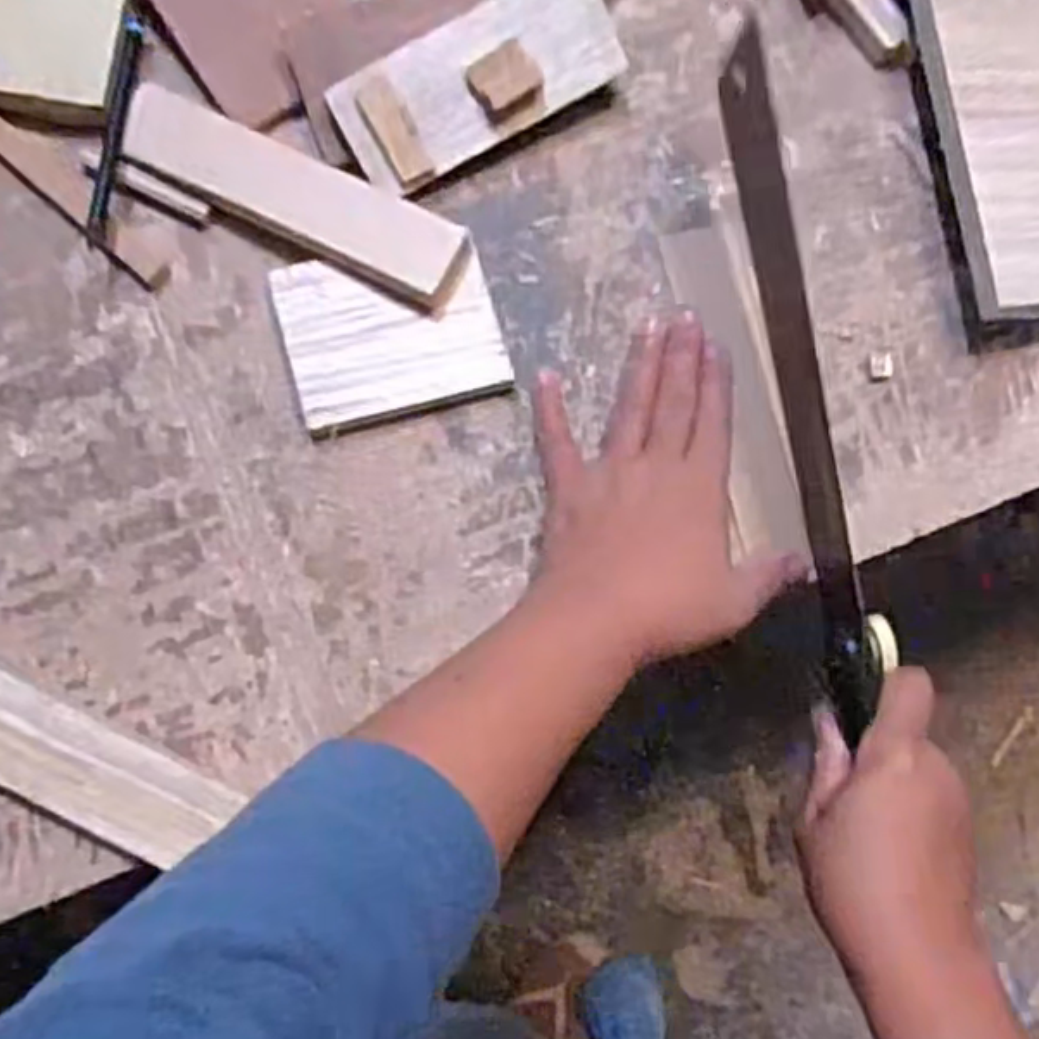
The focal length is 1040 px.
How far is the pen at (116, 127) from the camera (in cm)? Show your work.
Edges: (136, 7), (95, 248)
Physical size across the line of sight ~ 11.1 cm
Size in pixels = sqrt((136 - 95)**2 + (248 - 7)**2) = 244 px
Distance from the camera = focal length * physical size / size in pixels = 1040 * 11.1 / 244 = 47.3 cm
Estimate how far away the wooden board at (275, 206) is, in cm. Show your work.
Edges: (128, 114), (458, 277)
Physical size across the line of sight ~ 16.4 cm
Size in pixels = sqrt((458 - 128)**2 + (277 - 114)**2) = 368 px
Distance from the camera = focal length * physical size / size in pixels = 1040 * 16.4 / 368 = 46.3 cm
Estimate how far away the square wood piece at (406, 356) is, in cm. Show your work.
Edges: (284, 356), (492, 302)
Physical size across the line of sight ~ 9.8 cm
Size in pixels = sqrt((492 - 284)**2 + (356 - 302)**2) = 215 px
Distance from the camera = focal length * physical size / size in pixels = 1040 * 9.8 / 215 = 47.4 cm
